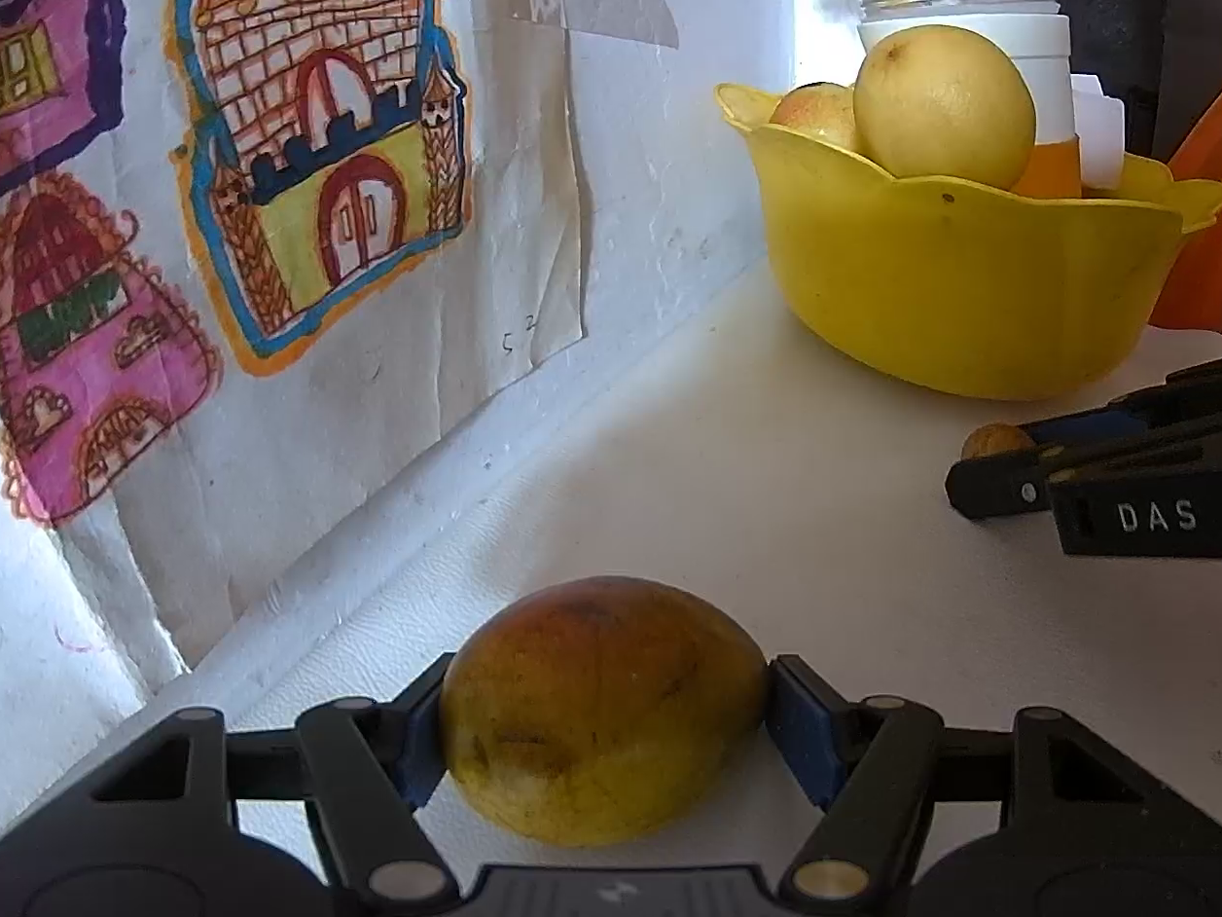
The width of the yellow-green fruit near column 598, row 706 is 4.6 centimetres.
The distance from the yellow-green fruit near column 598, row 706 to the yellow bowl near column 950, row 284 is 18.1 centimetres.
